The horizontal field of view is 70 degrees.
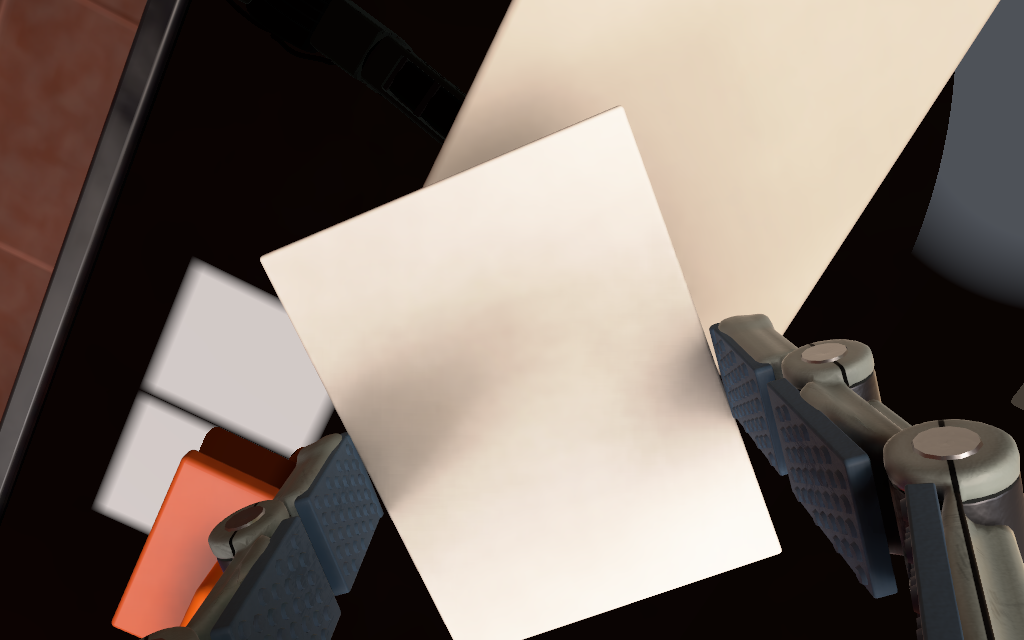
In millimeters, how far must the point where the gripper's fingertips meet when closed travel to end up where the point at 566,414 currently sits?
15

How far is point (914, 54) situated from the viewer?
20.5 cm

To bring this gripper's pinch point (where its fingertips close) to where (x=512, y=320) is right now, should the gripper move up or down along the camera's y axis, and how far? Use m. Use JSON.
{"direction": "up", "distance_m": 0.030}

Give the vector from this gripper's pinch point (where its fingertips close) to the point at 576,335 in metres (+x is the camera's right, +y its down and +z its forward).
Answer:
(0.009, -0.026, 0.007)

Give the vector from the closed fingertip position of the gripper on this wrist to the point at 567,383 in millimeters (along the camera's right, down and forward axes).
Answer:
(7, -15, 10)

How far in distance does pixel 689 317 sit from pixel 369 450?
8.5cm

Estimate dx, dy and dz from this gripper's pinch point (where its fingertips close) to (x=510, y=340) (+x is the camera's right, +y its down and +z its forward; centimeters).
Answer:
(-0.7, -2.5, 0.7)

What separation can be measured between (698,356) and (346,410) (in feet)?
0.283

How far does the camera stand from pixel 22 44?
1066 mm

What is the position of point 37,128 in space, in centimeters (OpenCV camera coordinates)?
(-70.7, -28.5, 109.7)

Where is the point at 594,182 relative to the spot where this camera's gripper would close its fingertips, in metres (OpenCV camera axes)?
(0.012, -0.061, -0.003)

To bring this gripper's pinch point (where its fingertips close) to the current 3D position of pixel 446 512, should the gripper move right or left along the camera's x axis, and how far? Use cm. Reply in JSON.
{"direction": "left", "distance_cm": 2.3}

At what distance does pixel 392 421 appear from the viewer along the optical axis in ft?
0.594

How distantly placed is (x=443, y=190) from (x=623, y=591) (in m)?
0.113

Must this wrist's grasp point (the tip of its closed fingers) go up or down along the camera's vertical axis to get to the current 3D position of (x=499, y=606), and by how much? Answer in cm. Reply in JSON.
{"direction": "down", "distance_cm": 4.6}

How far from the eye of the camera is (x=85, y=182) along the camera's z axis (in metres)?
0.336

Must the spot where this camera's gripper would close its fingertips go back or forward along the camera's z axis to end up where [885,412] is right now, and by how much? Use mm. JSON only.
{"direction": "back", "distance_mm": 41}

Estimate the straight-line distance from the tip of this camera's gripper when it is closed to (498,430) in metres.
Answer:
0.017

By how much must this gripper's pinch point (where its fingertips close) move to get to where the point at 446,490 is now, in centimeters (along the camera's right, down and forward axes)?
(-2.3, 1.3, 1.8)

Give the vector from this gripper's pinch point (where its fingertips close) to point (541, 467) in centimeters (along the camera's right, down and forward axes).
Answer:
(0.1, 0.7, 1.6)
